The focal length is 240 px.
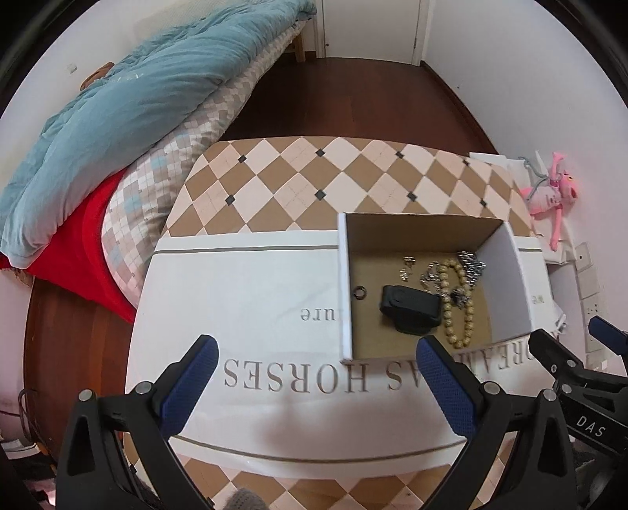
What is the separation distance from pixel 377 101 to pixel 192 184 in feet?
4.36

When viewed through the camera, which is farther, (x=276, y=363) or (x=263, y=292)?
(x=263, y=292)

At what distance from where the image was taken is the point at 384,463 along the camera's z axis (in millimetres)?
172

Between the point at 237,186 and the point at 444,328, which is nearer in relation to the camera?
the point at 444,328

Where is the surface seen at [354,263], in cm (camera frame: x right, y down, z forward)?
(4.2, -0.4, 25.7)

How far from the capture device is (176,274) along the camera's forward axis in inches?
10.46

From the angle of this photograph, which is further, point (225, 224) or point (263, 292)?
point (225, 224)

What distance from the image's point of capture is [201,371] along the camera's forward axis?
0.294ft

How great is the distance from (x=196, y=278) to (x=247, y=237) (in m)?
0.08

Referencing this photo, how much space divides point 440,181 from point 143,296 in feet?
1.46

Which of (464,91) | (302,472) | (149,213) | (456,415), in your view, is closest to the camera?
(456,415)

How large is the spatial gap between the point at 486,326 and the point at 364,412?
164 mm

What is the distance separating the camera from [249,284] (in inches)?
10.06

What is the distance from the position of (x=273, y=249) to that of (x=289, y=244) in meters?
0.02

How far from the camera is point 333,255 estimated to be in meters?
0.26

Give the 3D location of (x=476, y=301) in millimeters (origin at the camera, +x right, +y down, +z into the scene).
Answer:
(185, 40, 231)

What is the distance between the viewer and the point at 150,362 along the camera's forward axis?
22.1 centimetres

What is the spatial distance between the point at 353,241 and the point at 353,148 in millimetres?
185

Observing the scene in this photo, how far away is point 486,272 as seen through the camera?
23.0cm

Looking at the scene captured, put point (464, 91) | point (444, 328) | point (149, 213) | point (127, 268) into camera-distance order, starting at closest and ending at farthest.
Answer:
1. point (444, 328)
2. point (127, 268)
3. point (149, 213)
4. point (464, 91)

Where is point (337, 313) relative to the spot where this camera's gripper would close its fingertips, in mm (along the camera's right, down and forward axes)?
(22, 13, 108)

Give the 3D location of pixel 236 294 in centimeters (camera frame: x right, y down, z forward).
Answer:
(-8.6, 3.1, 25.2)

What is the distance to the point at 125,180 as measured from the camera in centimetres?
29.5

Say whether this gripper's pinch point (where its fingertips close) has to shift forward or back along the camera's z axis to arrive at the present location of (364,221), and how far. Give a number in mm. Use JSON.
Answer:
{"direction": "forward", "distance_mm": 77}

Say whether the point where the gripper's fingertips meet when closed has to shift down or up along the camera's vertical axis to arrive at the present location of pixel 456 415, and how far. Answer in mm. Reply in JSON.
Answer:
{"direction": "down", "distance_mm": 21}

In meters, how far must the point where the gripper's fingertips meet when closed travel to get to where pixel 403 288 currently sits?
0.09

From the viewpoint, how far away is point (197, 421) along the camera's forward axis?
195 mm
